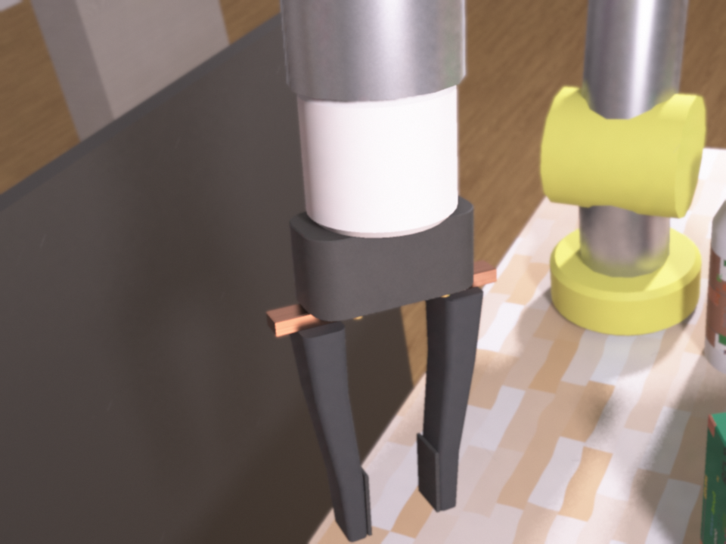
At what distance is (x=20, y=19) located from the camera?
5001 millimetres

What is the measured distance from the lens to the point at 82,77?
256.2cm

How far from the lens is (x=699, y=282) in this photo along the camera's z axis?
1.996 ft

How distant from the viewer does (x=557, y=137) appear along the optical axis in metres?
0.567

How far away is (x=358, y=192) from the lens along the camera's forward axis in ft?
0.957

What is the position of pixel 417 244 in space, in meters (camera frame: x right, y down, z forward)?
(0.018, -0.009, 0.313)

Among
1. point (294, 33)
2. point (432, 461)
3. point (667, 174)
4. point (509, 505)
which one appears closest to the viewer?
point (294, 33)

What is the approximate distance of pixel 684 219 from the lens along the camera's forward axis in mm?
713

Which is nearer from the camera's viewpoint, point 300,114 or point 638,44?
point 300,114

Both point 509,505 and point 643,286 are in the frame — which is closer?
point 509,505

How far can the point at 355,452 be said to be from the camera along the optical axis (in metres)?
0.343

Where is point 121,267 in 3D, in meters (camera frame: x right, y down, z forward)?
(-0.177, -0.003, 0.679)

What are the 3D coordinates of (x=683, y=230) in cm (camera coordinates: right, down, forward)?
(24.2, -3.1, 70.0)

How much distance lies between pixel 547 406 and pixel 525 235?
7.86 inches

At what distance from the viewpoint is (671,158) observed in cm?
53.3

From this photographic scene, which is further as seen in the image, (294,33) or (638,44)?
(638,44)

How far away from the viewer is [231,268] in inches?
31.38

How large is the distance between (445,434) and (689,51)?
3.205 m

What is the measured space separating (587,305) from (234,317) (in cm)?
33.3

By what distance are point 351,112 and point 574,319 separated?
376 mm

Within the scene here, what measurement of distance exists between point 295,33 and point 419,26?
3.8 centimetres

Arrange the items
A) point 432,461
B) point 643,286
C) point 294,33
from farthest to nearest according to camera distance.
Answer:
point 643,286 > point 432,461 > point 294,33
